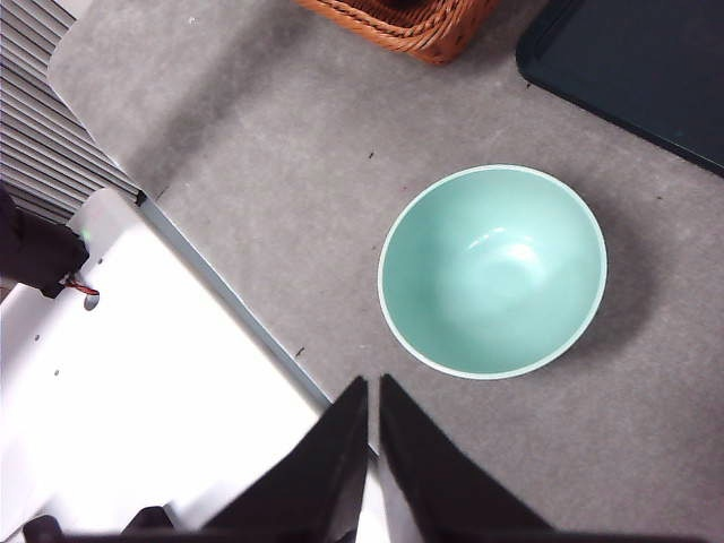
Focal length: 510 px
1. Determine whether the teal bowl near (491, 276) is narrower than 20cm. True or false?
true
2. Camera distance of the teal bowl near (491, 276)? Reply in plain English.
Close to 32.2cm.
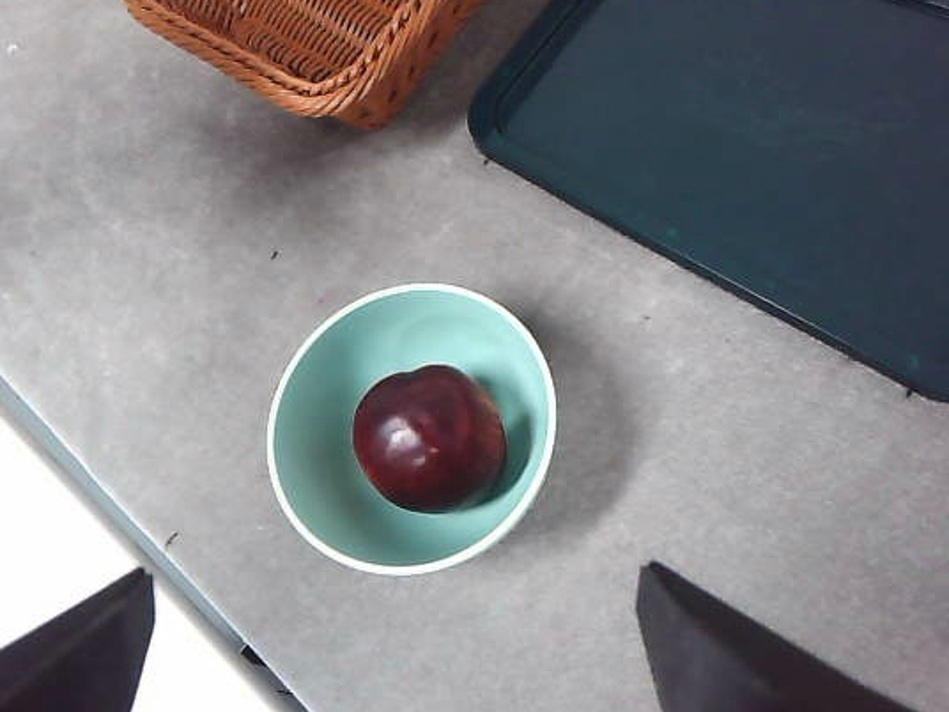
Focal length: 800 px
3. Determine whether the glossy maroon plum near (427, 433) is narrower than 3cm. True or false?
false
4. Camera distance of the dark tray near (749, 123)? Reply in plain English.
Close to 35.9cm.
